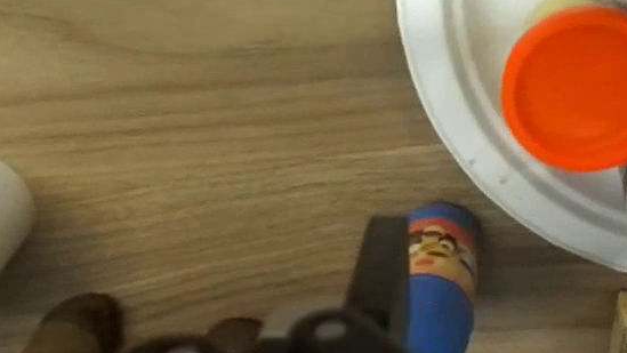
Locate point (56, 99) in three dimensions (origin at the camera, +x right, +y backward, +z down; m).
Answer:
(-0.095, -0.343, -0.030)

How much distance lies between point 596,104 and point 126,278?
220 millimetres

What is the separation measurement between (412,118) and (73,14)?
0.129m

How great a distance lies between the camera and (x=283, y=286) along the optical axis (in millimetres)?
358

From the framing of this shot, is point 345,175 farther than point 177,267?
No

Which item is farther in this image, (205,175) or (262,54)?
(205,175)

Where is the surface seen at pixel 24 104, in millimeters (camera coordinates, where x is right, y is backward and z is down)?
(-108, -348, -28)

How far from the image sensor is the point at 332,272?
350mm

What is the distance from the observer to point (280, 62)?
31.4cm

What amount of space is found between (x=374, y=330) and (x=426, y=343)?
0.146m

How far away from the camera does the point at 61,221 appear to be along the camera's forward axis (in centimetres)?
36.9

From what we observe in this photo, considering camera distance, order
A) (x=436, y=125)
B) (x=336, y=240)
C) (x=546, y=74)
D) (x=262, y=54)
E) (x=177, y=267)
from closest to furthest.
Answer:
1. (x=546, y=74)
2. (x=436, y=125)
3. (x=262, y=54)
4. (x=336, y=240)
5. (x=177, y=267)

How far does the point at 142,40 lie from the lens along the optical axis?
0.324 m

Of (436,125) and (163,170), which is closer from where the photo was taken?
(436,125)

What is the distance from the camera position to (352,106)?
315 millimetres

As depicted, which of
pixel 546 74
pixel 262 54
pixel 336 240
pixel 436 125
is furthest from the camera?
pixel 336 240

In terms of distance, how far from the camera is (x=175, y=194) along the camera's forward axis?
1.149 feet

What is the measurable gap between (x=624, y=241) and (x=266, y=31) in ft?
0.494

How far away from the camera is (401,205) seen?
328 mm

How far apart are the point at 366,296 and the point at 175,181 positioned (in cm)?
22.8

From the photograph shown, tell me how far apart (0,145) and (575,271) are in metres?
0.232

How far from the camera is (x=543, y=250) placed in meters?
0.322

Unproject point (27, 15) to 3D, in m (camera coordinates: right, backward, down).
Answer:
(-0.102, -0.330, -0.060)
